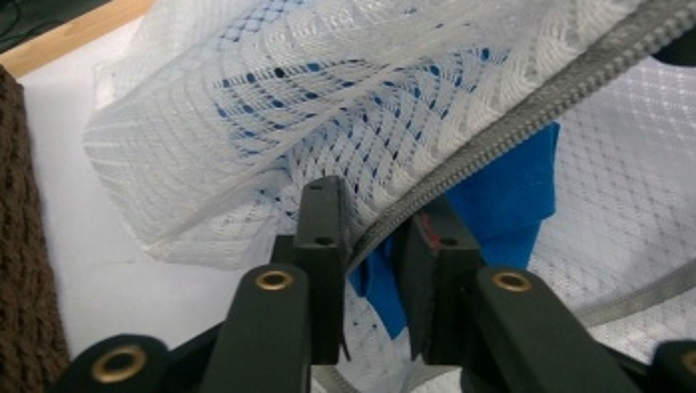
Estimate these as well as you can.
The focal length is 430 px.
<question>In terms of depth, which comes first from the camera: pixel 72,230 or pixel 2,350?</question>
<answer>pixel 2,350</answer>
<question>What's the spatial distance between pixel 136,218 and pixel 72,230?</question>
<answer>78 millimetres</answer>
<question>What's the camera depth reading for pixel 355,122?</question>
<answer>100 millimetres</answer>
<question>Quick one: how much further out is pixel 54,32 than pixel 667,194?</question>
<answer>141 millimetres</answer>
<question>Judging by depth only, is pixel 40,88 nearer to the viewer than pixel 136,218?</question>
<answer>no</answer>
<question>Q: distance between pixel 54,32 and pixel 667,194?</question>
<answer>416 millimetres</answer>
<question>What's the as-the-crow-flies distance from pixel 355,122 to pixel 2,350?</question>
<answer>147 millimetres</answer>
